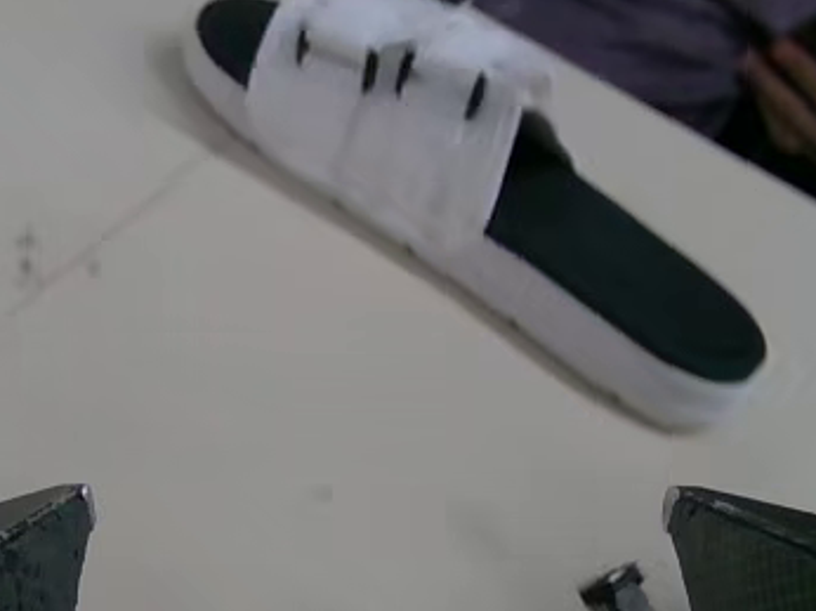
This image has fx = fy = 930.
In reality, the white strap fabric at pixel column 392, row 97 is 10.2cm wide.
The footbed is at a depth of 36.9cm.
